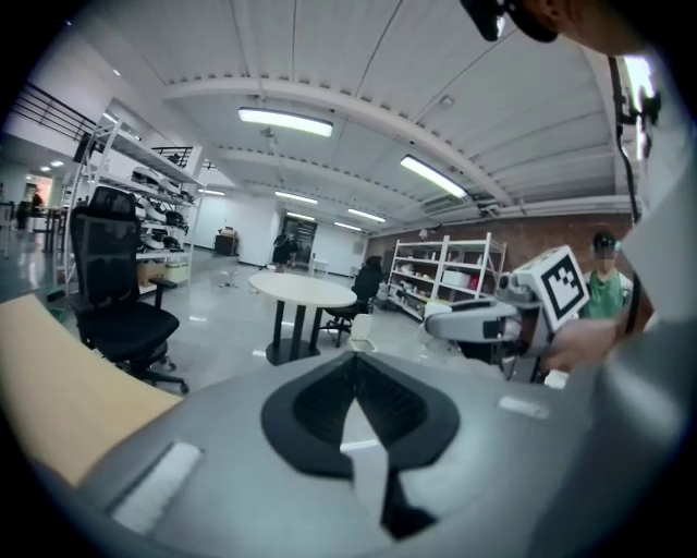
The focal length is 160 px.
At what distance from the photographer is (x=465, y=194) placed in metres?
1.967

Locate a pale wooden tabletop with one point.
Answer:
[49,383]

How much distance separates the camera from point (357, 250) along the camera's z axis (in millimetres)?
5516

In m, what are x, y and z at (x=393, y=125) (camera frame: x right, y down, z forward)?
(0.478, -1.600, 1.364)

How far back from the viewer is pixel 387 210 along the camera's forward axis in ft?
15.635

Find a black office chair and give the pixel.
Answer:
(114,300)

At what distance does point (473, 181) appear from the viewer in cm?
207.8

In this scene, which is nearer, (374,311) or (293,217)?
(374,311)

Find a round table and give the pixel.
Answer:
(302,287)

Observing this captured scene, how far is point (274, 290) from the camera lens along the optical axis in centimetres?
104.8

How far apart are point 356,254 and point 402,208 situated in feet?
6.923

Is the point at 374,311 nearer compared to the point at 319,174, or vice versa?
the point at 319,174

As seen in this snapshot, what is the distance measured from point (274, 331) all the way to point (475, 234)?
3812 mm

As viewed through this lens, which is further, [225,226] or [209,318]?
[225,226]

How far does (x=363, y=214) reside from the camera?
176.60 inches

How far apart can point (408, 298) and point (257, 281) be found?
400.3 cm

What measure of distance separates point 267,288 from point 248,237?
455.9cm

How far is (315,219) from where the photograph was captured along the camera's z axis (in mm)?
5058

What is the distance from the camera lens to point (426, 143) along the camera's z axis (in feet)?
4.863

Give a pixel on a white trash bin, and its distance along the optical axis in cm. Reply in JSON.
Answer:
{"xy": [359, 326], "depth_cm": 132.4}

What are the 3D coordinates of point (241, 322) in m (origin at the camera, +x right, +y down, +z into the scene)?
(-1.320, 0.578, 1.755)
